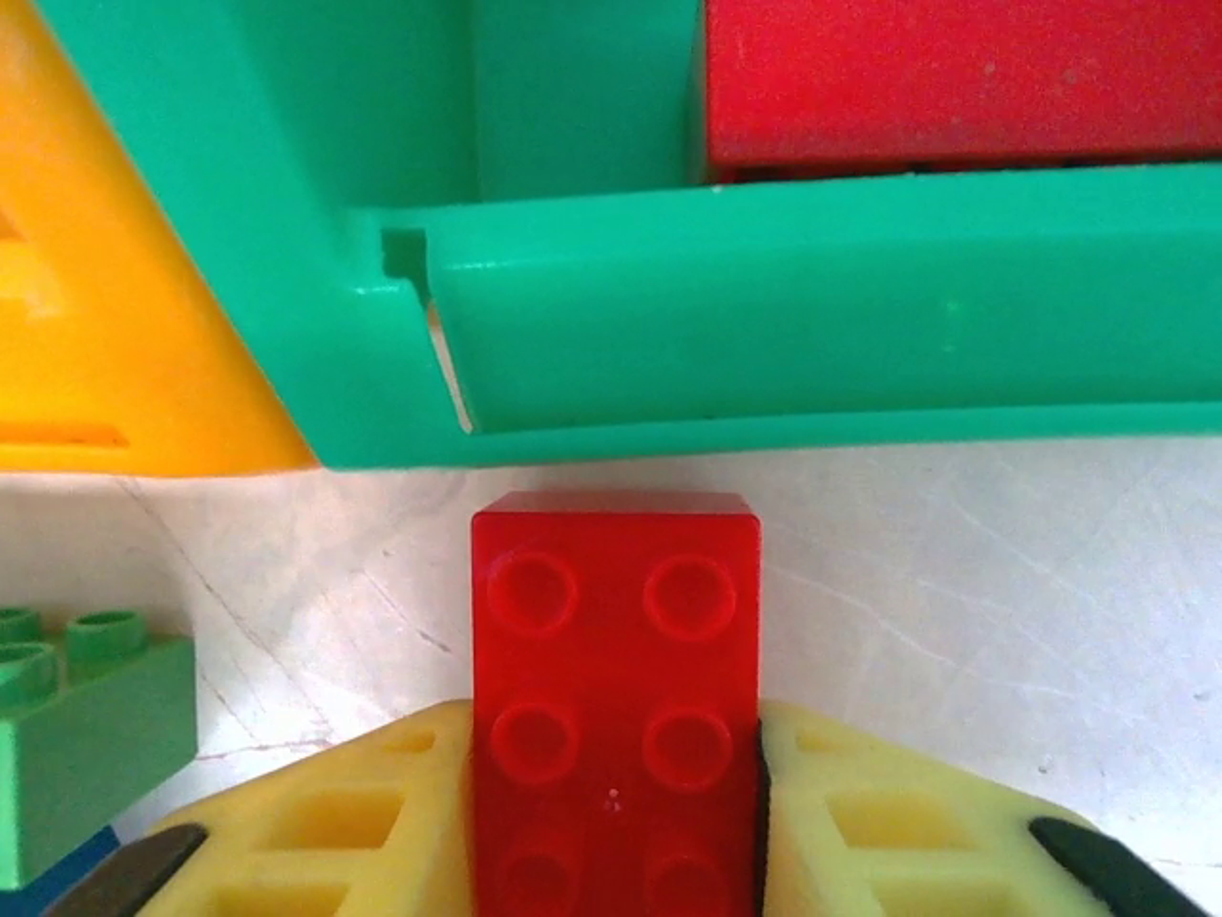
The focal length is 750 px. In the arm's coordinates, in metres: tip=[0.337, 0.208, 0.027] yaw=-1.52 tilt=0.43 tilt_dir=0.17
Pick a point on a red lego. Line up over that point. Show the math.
Red lego: at (615, 652)
Going straight down, the gripper lands at: (614, 744)
Gap right in the picture ≈ 0.002 m
Gap up in the picture ≈ 0.015 m
Picture right, in the arm's axes = (cos(yaw), sin(yaw)) = (cos(-1.52), sin(-1.52)) = (0.051, -0.999)
Picture up, in the arm's axes = (-sin(yaw), cos(yaw)) = (0.999, 0.051)
Move = gap right × picture right + gap up × picture up = 0.002 × (0.051, -0.999) + 0.015 × (0.999, 0.051) = (0.015, -0.001) m
New position = tip + move = (0.337, 0.208) + (0.015, -0.001) = (0.352, 0.207) m
Distance to move = √(0.015² + (-0.001)²) = 0.015 m
Lined up to begin with (within 0.02 m)? 0.015 < 0.02, so yes
